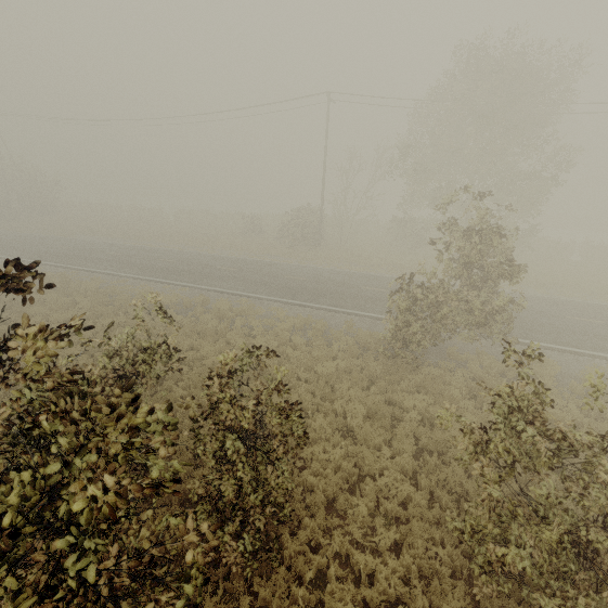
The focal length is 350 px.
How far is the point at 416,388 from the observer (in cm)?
1171

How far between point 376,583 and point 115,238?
3483 centimetres

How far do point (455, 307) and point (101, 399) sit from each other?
11353 mm

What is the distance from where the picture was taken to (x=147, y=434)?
120 inches

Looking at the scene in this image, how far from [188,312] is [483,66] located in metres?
22.3

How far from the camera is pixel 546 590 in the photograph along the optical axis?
5.04 meters

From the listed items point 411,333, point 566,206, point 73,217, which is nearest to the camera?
point 411,333

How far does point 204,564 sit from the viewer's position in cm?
299

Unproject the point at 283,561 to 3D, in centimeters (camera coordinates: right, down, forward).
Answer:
(-40, 487, 654)

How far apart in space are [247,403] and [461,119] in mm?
25163

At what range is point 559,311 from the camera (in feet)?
59.3

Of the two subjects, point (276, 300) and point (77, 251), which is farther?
point (77, 251)

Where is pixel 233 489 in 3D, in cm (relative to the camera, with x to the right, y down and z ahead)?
(-113, 294, 545)

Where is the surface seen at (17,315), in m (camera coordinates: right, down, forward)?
(-13.14, 0.54, 15.41)

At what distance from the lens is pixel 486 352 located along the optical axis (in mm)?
13561

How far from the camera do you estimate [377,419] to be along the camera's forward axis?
32.9 ft

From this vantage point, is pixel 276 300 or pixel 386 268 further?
pixel 386 268

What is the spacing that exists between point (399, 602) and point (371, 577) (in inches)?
22.1

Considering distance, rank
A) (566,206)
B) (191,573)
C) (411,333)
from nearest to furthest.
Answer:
(191,573)
(411,333)
(566,206)

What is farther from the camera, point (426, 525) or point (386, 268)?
point (386, 268)
